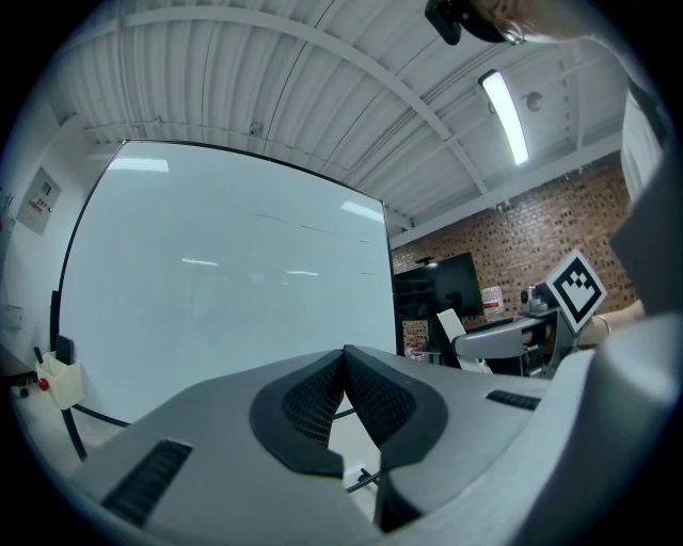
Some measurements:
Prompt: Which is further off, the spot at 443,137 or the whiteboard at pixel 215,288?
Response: spot at 443,137

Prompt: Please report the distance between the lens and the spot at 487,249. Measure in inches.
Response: 72.7

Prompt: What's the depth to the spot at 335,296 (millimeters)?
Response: 504

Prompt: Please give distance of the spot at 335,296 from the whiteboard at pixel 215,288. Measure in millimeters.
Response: 338

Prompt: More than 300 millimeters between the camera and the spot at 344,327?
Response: Yes

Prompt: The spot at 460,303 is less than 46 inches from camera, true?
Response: No

